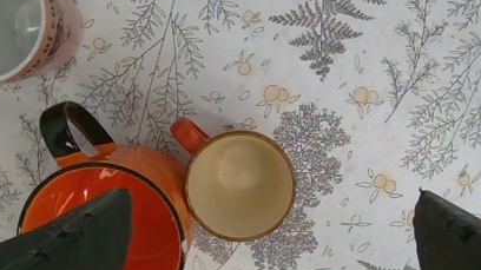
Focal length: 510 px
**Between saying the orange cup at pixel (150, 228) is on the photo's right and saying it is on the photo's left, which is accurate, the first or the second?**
the second

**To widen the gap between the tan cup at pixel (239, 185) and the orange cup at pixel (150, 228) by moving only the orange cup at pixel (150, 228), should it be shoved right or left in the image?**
left

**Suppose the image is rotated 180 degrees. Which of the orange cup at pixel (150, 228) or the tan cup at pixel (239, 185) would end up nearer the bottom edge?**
the tan cup

